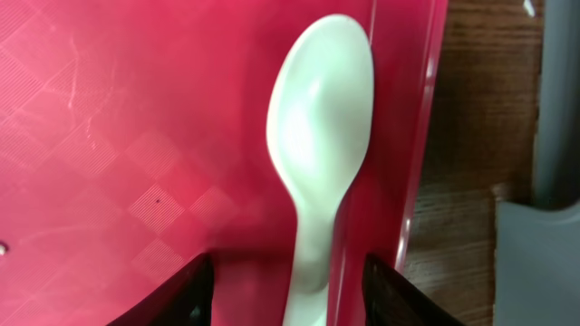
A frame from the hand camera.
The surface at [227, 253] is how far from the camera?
Roughly 9.8 centimeters from the viewpoint.

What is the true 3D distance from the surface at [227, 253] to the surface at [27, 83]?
Just about 7.3 centimeters.

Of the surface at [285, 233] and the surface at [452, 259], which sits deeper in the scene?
The surface at [452, 259] is deeper.

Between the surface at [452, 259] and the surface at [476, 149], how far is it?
Around 4.9 centimeters, point to point.

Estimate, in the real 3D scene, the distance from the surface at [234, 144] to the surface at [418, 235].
Somewhere around 8.4 centimeters.

